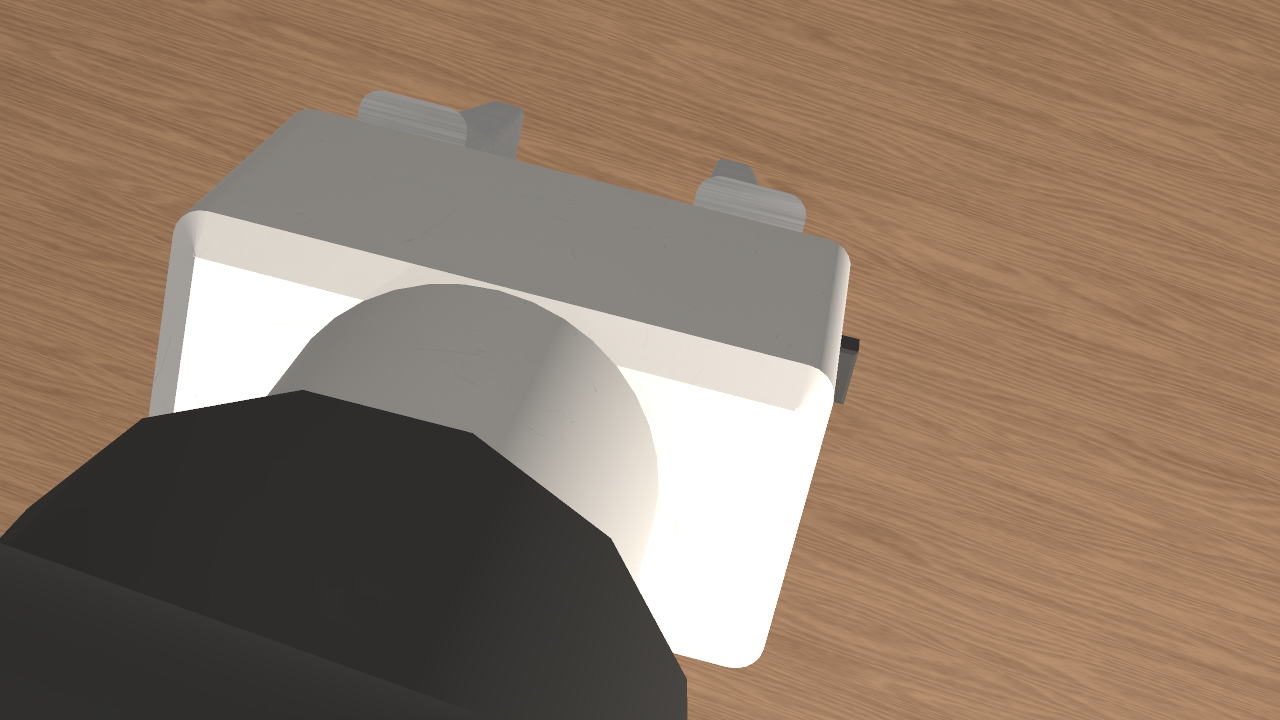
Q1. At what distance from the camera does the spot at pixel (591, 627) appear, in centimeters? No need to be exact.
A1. Roughly 17 centimeters from the viewpoint.

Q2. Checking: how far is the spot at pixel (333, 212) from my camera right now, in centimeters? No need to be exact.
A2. About 26 centimeters.

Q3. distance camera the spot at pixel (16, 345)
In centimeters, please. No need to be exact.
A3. I'd estimate 133 centimeters.

